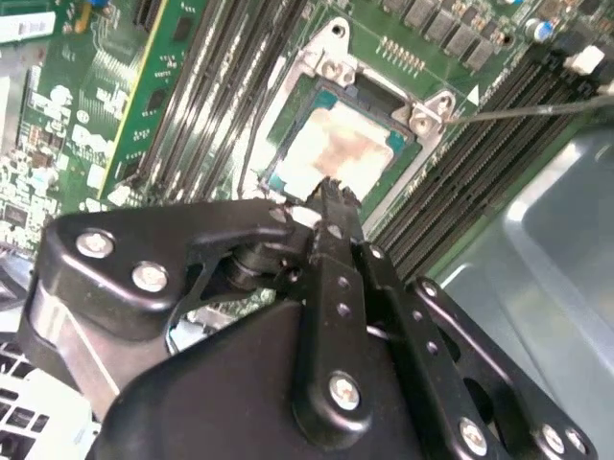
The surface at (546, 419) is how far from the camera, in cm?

8.6

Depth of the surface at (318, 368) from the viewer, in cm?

6.4

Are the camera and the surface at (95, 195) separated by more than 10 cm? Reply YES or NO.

YES

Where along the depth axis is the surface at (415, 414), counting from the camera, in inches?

2.9

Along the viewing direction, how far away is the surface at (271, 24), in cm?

15.0

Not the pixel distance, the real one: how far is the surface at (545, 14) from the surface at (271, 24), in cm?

10.8

